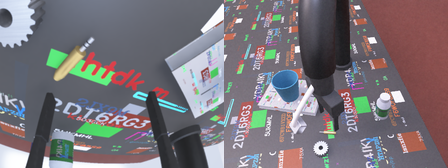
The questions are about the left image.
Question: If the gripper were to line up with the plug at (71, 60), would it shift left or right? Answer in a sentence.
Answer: In the photo, the plug at (71, 60) is found to the left of the gripper.

